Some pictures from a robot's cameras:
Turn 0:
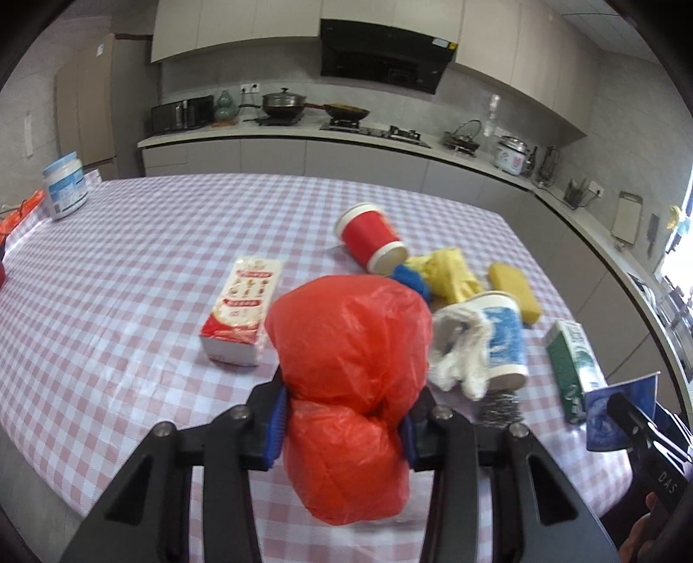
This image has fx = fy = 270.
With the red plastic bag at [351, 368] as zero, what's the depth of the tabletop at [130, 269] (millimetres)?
The gap is 192 millimeters.
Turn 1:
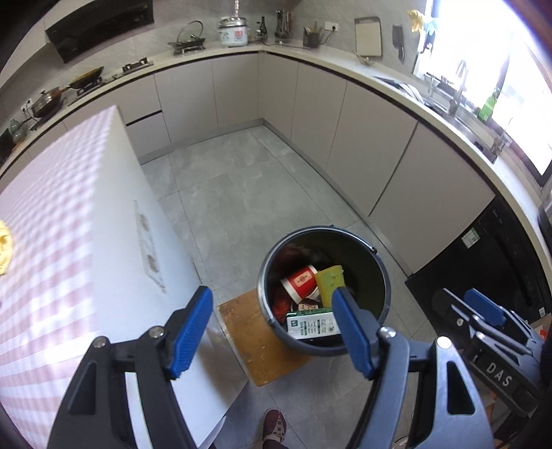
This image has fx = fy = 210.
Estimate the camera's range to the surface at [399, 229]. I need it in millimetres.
Its depth is about 984 millimeters.
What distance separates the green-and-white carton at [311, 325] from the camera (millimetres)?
391 millimeters, roughly.
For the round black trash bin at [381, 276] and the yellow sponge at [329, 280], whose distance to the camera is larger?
The yellow sponge sits farther back.
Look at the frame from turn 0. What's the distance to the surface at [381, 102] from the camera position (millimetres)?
Maybe 1641 millimeters.
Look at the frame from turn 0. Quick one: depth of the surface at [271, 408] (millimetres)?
82 millimeters, roughly.
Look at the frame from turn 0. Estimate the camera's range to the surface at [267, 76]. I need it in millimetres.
The depth is 1494 millimeters.
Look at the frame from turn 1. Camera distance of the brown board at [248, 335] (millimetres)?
The camera is 516 millimeters from the brown board at [248, 335].
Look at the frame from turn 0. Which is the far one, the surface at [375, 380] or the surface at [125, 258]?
My answer is the surface at [125, 258].
